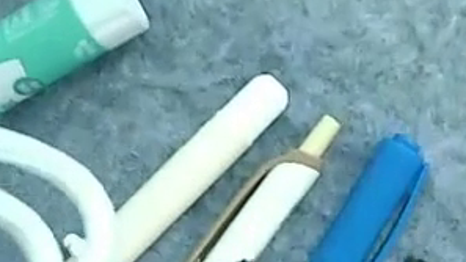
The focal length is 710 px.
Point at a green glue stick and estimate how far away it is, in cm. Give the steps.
Location: (10, 58)
Endpoints: (0, 19), (41, 90)
Size in the image = √((41 - 0)² + (90 - 19)²) = 82 px
Actual size ≈ 1.9 cm
Depth = focal length · actual size / size in the image = 710 · 1.9 / 82 = 16.5 cm
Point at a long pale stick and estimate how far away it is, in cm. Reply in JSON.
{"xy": [176, 184], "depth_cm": 17.5}
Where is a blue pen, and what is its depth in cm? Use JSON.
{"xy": [361, 215], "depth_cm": 17.2}
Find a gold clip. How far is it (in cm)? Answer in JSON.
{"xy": [236, 211], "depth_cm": 17.9}
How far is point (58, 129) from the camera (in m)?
0.185
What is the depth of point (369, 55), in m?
0.184
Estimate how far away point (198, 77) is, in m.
0.184
